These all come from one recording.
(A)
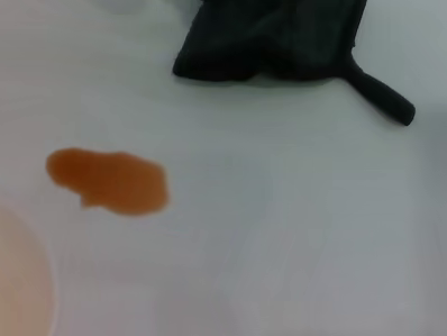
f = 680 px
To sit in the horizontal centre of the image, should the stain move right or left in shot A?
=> right
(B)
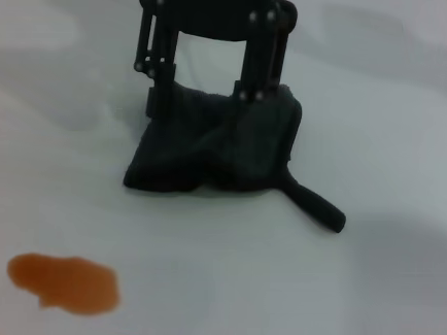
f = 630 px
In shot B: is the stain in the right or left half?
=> left
